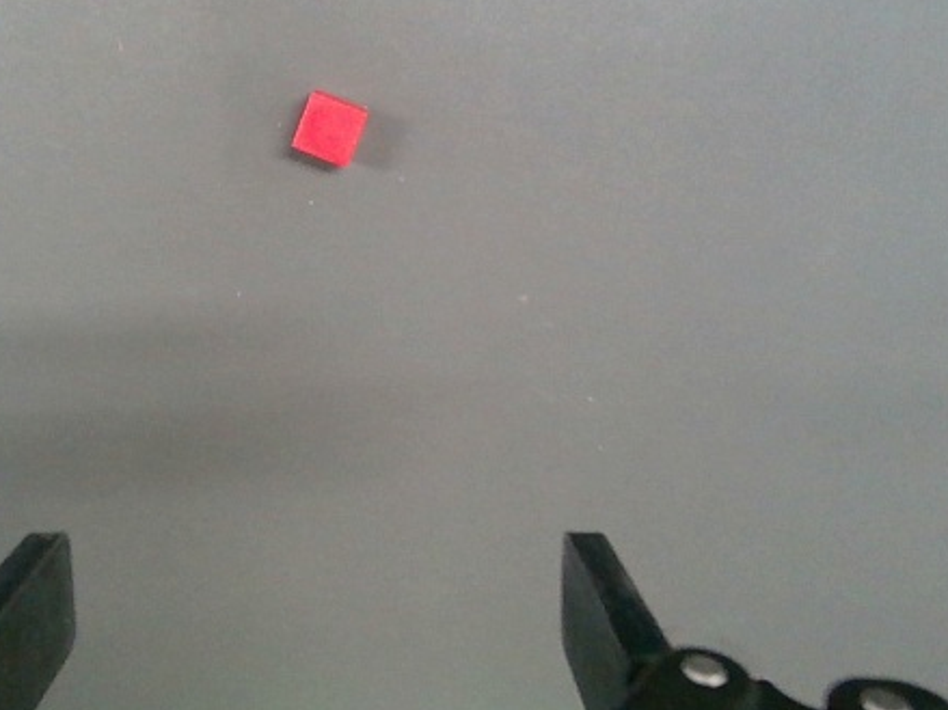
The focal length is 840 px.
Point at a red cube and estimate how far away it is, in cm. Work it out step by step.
Position in the image: (333, 124)
Edges: (318, 159), (340, 101)
Size in the image = sqrt((340 - 318)^2 + (159 - 101)^2) = 62 px
True size ≈ 3.9 cm
Distance from the camera = focal length * true size / size in the image = 840 * 3.9 / 62 = 52.8 cm
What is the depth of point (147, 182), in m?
0.542
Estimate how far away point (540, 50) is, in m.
0.524
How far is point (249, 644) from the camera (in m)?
0.609
